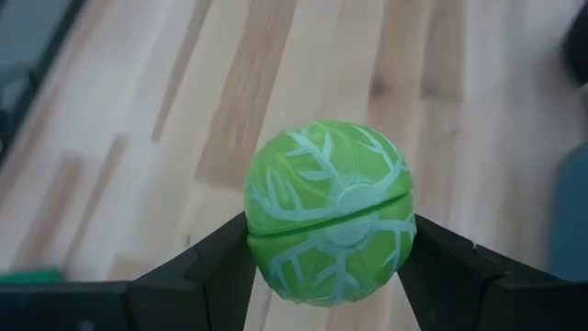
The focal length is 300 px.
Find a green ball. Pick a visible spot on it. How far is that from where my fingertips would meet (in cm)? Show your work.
Where the fingertips would meet: at (324, 218), depth ≈ 10.9 cm
Green ball: at (329, 211), depth ≈ 7.3 cm
Forward = object depth − fingertip depth = 7.3 − 10.9 = -3.6 cm
Right of the fingertips ≈ -0.2 cm
Down from the fingertips ≈ -0.8 cm
Total distance = √(forward² + right² + down²) = √((-3.6)² + (-0.2)² + (-0.8)²) = 3.7 cm
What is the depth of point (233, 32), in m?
0.298
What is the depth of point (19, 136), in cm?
28.1
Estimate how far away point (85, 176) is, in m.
0.264
